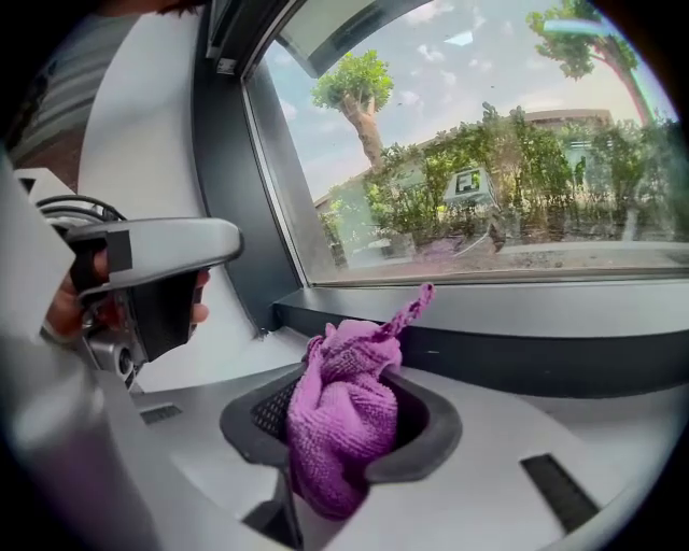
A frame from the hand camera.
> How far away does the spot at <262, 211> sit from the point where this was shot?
0.275m
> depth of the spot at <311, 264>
0.319m
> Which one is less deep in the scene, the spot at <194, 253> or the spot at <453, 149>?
the spot at <194, 253>
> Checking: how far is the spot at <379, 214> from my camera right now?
0.199m
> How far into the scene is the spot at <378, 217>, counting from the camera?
0.201m
